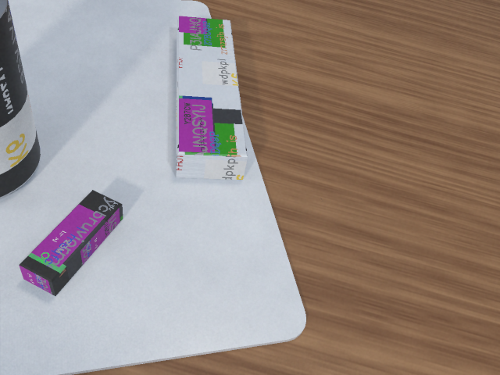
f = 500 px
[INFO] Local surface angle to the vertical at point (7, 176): 0°
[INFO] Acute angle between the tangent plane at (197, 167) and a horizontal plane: 90°
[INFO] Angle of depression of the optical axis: 47°
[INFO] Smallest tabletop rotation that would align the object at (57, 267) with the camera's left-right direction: 65°
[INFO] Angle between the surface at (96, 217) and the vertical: 90°
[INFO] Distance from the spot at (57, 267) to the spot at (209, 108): 14 centimetres
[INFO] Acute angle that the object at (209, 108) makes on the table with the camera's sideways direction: 85°
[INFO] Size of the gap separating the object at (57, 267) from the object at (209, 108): 5 centimetres
